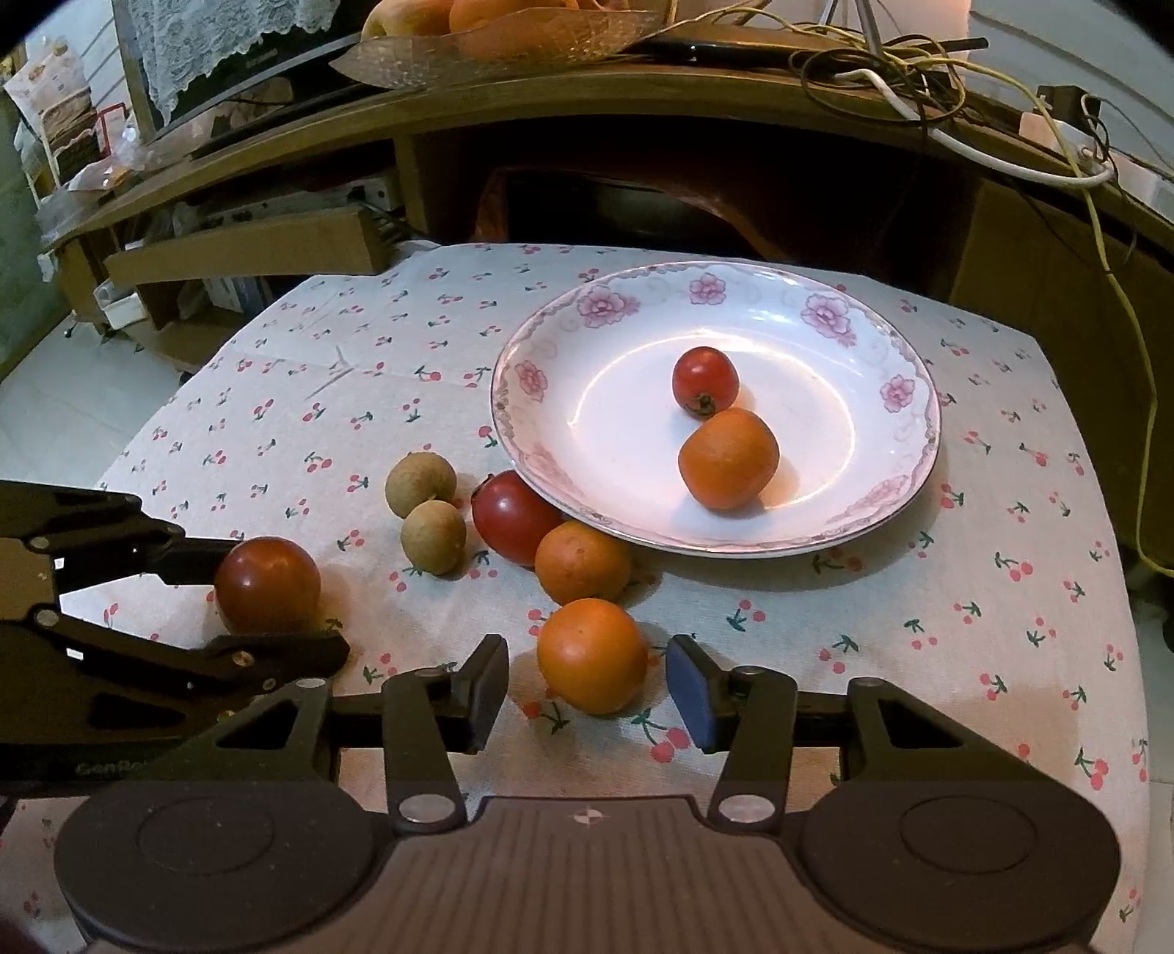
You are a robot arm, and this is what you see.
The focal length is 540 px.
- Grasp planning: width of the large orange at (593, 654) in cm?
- About 3.3 centimetres
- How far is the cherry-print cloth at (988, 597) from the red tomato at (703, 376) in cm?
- About 14.1 centimetres
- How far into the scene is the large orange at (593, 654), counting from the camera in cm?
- About 14.2 centimetres
